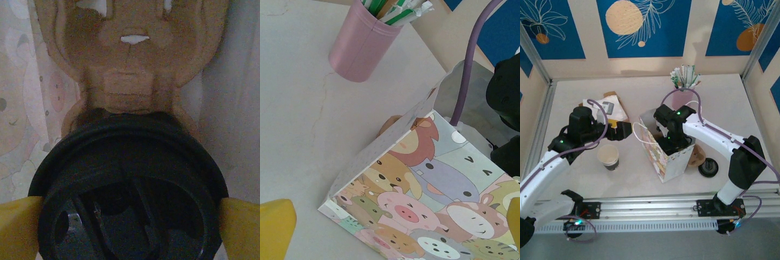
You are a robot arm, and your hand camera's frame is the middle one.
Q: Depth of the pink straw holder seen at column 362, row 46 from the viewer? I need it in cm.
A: Roughly 40.9 cm
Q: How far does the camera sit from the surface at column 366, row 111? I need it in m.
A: Roughly 0.461 m
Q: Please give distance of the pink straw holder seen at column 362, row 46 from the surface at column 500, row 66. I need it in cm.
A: Roughly 29.0 cm
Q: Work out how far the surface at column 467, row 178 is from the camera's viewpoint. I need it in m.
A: Roughly 0.163 m
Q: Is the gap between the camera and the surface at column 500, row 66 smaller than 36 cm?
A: Yes
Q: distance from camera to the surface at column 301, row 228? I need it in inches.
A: Roughly 11.5 in
